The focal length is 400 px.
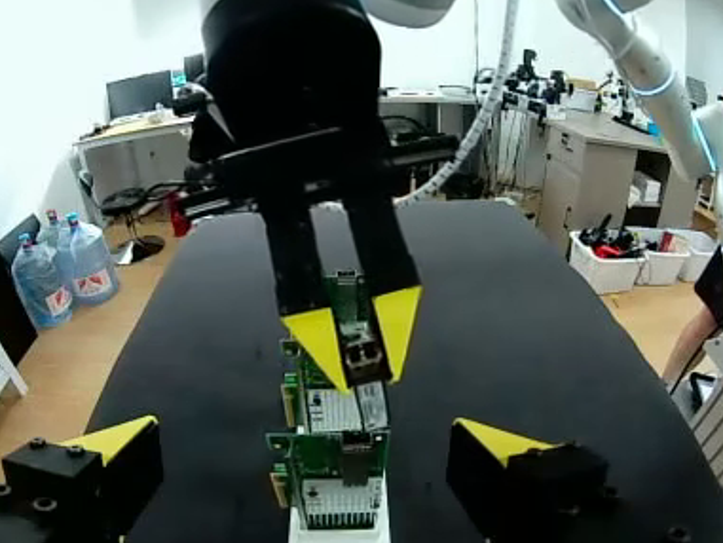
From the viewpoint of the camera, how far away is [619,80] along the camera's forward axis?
7.610ft

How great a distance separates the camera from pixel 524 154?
2.641m

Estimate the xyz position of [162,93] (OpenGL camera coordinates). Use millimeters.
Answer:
(-1529, 1431, -2654)

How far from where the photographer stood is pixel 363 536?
26.7 cm

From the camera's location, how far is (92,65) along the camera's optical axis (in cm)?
231.0

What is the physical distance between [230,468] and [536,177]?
9.545 feet

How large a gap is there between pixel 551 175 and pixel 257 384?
2.146 m

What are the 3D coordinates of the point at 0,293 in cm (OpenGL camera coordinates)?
(-159.6, -9.3, -124.4)

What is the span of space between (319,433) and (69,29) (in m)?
3.280

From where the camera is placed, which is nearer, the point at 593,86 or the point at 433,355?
the point at 433,355

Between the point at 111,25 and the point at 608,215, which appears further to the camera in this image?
the point at 111,25

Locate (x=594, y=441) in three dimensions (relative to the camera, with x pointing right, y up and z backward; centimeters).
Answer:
(24.8, -17.0, -33.5)

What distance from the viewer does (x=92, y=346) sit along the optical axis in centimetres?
147.7

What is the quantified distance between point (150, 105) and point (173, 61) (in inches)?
15.95

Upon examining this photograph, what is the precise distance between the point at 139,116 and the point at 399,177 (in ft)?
10.388

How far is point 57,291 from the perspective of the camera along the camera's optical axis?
61.31 inches

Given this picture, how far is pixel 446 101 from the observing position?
2.416 metres

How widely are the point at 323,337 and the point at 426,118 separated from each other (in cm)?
285.5

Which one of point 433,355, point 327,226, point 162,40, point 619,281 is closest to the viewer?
point 433,355

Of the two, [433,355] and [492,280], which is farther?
[492,280]

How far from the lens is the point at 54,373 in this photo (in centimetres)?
130.5

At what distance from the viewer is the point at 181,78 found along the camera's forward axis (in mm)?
2629

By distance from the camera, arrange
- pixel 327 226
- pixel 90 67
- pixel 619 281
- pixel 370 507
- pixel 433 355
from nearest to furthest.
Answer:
pixel 370 507 < pixel 433 355 < pixel 327 226 < pixel 619 281 < pixel 90 67
